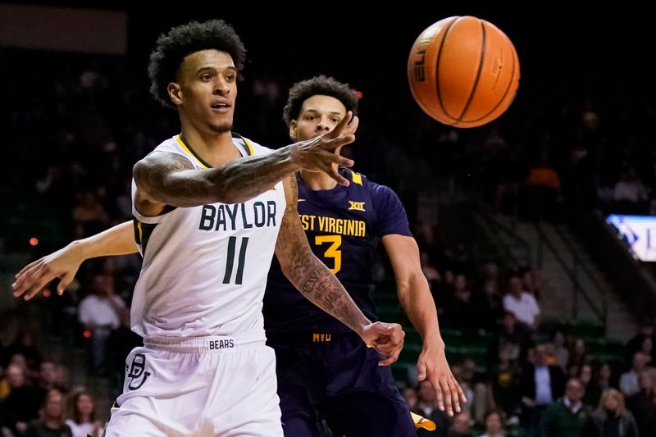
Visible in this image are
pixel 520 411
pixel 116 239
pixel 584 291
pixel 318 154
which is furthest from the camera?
pixel 584 291

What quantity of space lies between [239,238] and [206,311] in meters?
0.30

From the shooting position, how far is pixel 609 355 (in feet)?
43.1

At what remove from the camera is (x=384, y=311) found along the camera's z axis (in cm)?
1255

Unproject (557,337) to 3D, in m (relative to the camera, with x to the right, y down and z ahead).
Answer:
(2.74, 1.42, 12.37)

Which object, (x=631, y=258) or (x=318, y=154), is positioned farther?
(x=631, y=258)

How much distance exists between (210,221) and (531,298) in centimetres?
975

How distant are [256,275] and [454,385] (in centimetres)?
98

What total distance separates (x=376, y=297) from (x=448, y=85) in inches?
259

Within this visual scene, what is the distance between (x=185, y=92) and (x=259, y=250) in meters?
0.71

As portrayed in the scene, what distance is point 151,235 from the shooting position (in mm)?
3857

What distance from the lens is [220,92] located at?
13.2 ft

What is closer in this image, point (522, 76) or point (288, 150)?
point (288, 150)

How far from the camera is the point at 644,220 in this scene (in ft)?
51.7

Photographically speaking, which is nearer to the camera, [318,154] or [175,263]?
[318,154]

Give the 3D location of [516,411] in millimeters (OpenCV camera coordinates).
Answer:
(2023, 2071, 11109)

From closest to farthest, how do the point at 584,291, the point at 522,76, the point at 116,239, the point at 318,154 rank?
the point at 318,154 < the point at 116,239 < the point at 584,291 < the point at 522,76

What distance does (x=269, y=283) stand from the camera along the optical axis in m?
4.92

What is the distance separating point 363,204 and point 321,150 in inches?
78.4

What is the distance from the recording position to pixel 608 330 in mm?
14375

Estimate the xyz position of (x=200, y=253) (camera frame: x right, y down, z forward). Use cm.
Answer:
(-47, 13, 381)

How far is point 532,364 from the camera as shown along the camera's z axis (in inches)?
442

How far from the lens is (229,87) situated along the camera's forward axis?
4059mm
